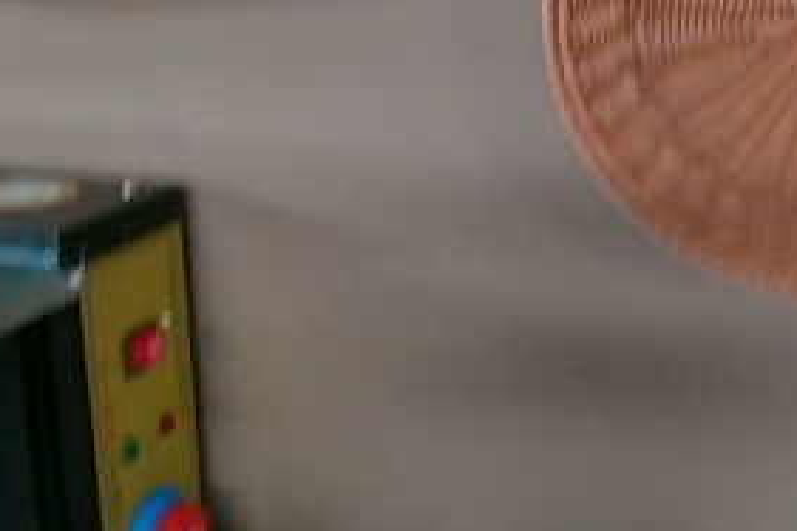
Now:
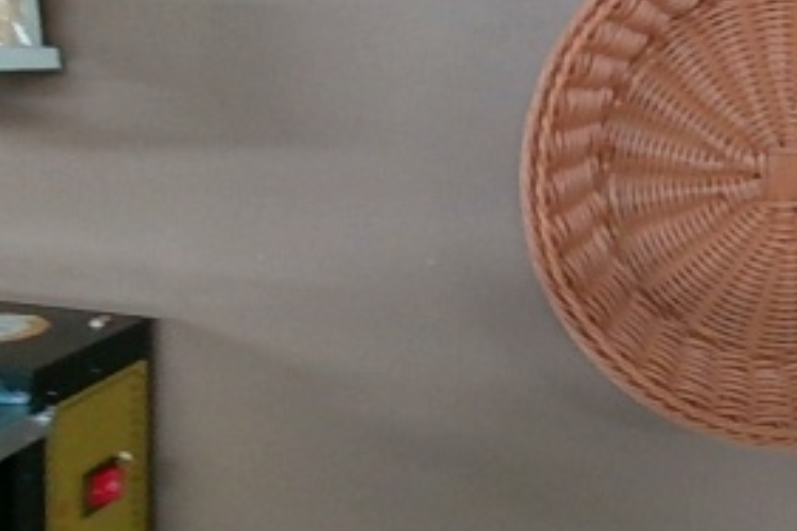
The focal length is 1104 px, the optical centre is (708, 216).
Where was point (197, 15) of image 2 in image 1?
out of view
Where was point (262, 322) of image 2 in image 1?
[292, 185]
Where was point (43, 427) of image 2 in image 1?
[76, 288]
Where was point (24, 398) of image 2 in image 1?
[53, 260]
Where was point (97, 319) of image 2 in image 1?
[129, 183]
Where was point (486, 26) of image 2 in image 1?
out of view
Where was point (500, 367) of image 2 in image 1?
[533, 225]
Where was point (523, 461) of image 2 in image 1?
[560, 320]
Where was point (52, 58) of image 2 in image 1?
out of view
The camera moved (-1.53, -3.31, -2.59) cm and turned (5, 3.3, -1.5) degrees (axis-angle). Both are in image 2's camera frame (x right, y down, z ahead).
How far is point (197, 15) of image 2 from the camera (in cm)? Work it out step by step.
Same point in image 1: out of view, so can't triangulate
Depth by eye ≈ 64.3 cm
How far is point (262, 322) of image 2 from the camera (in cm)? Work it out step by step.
Same point in image 1: (292, 185)
Lens distortion: small
With the camera's turn undone = (292, 185) rotated by (-5, -3.3, 1.5) degrees = (217, 270)
Shift in y = 270 - 322 = -52 px
Pixels from centre = 270 - 216 = 54 px
Depth = (focal length * move down - pixels from centre * move ahead) / shift = (1104 * (-3.31) - 54 * (-2.59)) / (-52) = (-3654.24 - (-139.86)) / (-52) = -3514.38 / (-52) = 67.6 cm
